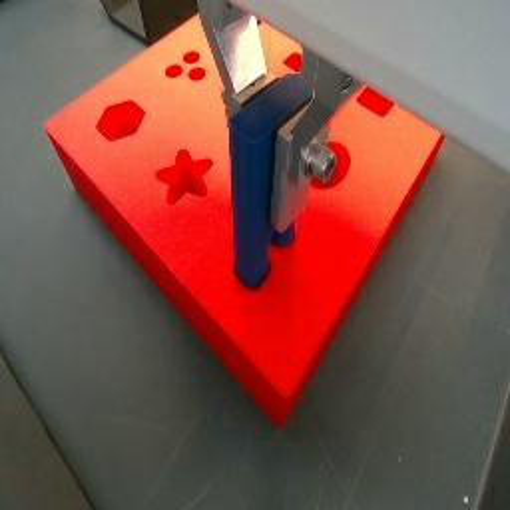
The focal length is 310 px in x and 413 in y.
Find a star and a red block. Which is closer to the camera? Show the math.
Star: at (186, 178), depth ≈ 21.2 cm
Red block: at (202, 281), depth ≈ 17.0 cm
Compare the depths: 17.0 < 21.2
Answer: red block
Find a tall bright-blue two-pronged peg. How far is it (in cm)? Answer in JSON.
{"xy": [252, 190], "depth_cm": 12.2}
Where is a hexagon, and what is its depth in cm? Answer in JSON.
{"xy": [124, 122], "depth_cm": 24.5}
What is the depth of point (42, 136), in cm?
30.1
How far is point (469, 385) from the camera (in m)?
0.191
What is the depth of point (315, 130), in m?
0.106
